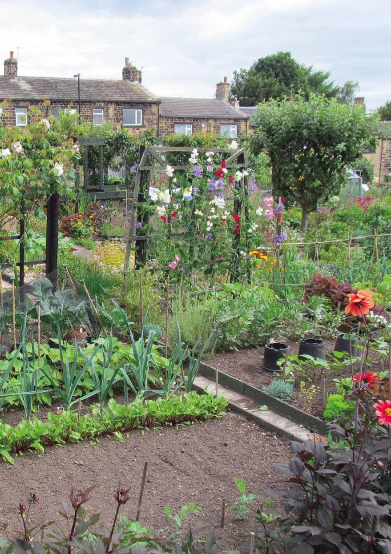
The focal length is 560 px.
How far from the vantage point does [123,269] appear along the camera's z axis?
6137 millimetres

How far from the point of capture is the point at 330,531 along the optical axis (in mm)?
1936

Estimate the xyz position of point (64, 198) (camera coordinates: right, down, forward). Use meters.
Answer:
(-2.58, -1.54, 10.98)

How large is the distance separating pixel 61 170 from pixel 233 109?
1026 inches

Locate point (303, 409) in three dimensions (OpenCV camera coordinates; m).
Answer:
(0.74, 0.90, 3.79)

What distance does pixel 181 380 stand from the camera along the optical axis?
13.8ft

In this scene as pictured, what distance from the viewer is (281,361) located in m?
4.21

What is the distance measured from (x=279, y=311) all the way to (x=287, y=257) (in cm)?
131

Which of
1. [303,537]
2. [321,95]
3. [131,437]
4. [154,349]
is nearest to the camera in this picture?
[303,537]

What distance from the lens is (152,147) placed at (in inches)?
225

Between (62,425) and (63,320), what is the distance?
4.08ft

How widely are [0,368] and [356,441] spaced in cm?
245

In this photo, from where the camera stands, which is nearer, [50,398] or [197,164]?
[50,398]

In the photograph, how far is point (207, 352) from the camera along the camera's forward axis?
478cm

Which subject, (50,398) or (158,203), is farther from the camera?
(158,203)

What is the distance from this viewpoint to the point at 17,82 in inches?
962

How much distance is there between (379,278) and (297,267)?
1123 millimetres

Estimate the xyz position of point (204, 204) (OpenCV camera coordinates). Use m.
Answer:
(0.10, -0.77, 5.91)

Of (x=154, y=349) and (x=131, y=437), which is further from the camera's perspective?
(x=154, y=349)

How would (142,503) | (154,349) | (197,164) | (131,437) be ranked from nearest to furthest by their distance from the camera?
(142,503)
(131,437)
(154,349)
(197,164)

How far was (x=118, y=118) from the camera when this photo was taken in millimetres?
25203

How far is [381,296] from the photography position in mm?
6125

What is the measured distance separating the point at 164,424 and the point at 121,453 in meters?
0.45
